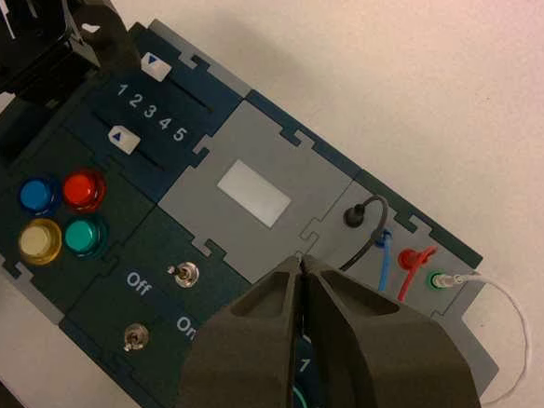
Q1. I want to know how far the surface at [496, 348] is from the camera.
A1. 32.5 cm from the camera.

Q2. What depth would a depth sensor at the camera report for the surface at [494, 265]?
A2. 33.5 cm, roughly.

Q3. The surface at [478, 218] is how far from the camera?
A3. 34.3 cm from the camera.

